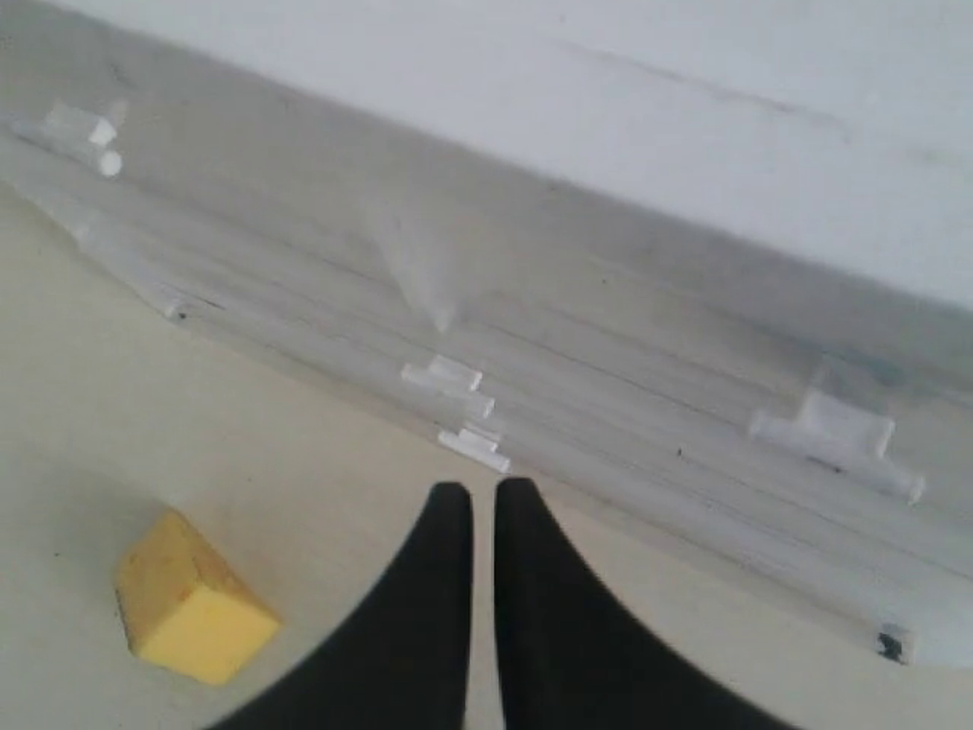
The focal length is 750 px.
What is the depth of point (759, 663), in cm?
27.9
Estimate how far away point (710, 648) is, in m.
0.283
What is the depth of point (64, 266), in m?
0.387
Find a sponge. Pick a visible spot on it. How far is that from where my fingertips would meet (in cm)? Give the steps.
Where the fingertips would meet: at (480, 533), depth ~ 12.0 cm
Sponge: at (192, 595), depth ~ 26.7 cm
Ahead = object depth - fingertip depth = 26.7 - 12.0 = 14.7 cm
Right of the fingertips ~ -10.2 cm
Down from the fingertips ~ 6.0 cm
Distance = sqrt(ahead**2 + right**2 + down**2) = sqrt(14.7**2 + (-10.2)**2 + 6.0**2) = 18.9 cm
